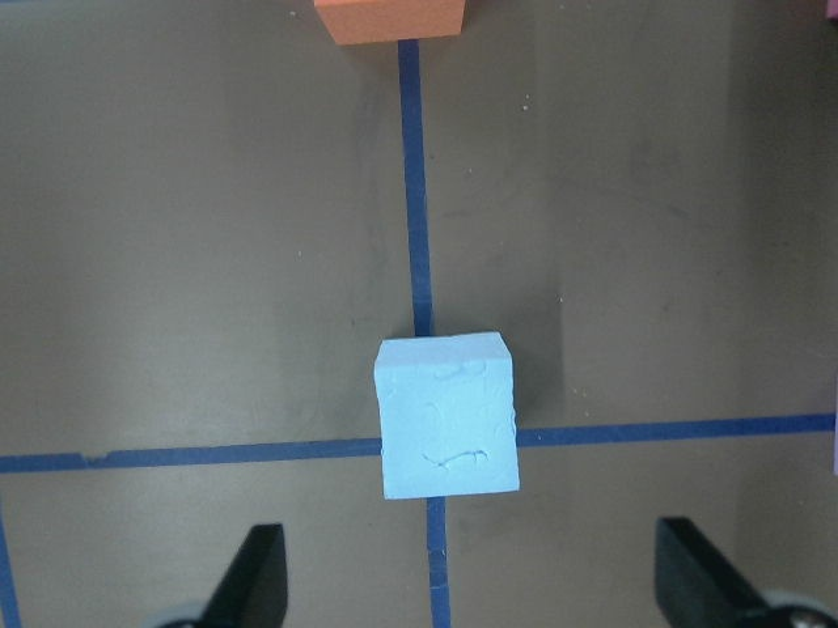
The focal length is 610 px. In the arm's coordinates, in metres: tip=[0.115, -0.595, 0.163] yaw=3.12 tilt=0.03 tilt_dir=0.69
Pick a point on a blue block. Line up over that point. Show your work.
Blue block: at (445, 414)
Spot straight below the gripper: (456, 424)
Offset right in the image: about -0.004 m
Offset up in the image: about 0.005 m
Image right, in the arm's axes = (cos(yaw), sin(yaw)) = (cos(3.12), sin(3.12)) = (-1.000, 0.022)
Image up, in the arm's axes = (-sin(yaw), cos(yaw)) = (-0.022, -1.000)
Move = offset right * image right + offset up * image up = -0.004 * (-1.000, 0.022) + 0.005 * (-0.022, -1.000) = (0.004, -0.005) m
Target = tip + move = (0.115, -0.595) + (0.004, -0.005) = (0.119, -0.600) m
Distance to move = sqrt(0.004^2 + (-0.005)^2) = 0.006 m
Lined up already (within 0.02 m)? 0.006 < 0.02, so yes
